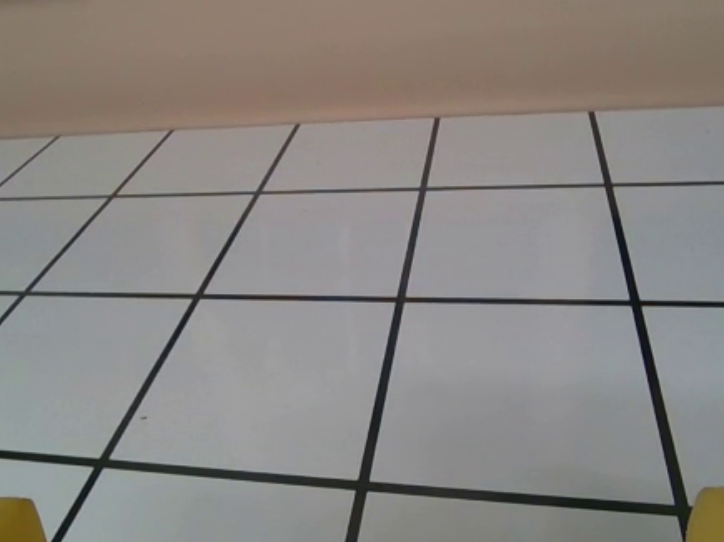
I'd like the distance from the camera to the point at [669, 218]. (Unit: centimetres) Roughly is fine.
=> around 33 cm
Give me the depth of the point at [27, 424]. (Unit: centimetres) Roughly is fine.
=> around 26 cm
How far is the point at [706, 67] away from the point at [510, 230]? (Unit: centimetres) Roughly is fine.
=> around 21 cm
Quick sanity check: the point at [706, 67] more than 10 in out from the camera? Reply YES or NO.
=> YES
